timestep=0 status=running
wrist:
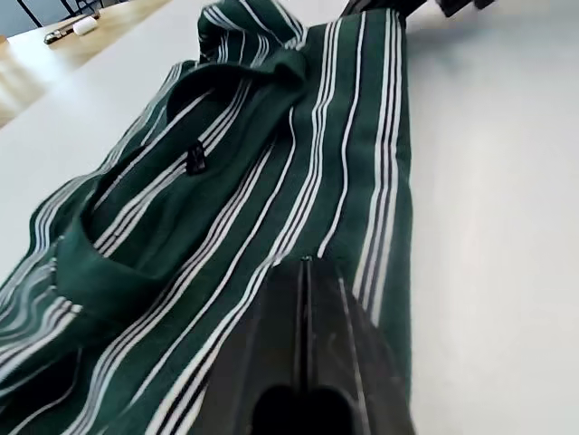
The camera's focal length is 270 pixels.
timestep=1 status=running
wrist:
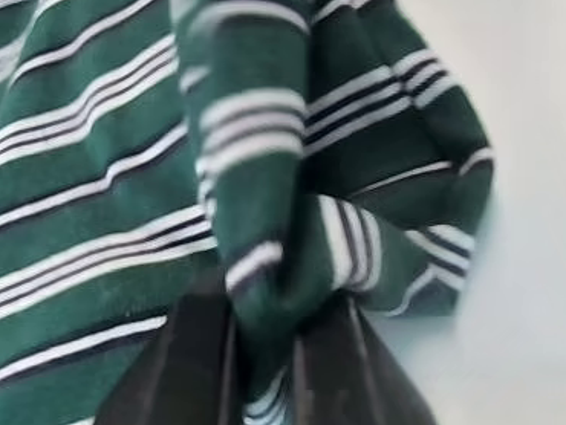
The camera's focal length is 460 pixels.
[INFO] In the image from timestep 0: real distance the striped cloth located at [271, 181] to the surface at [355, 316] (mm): 102
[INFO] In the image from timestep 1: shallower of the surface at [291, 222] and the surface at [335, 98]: surface at [291, 222]
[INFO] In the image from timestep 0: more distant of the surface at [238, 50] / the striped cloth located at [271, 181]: surface at [238, 50]
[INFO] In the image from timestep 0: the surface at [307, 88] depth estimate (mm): 180
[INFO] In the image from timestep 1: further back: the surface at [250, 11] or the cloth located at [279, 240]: surface at [250, 11]
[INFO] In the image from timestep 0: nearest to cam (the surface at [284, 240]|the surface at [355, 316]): surface at [355, 316]
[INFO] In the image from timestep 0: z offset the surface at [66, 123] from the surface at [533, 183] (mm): 179
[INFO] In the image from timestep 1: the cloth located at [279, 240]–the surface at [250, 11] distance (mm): 50
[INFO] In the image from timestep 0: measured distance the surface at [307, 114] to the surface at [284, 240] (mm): 94
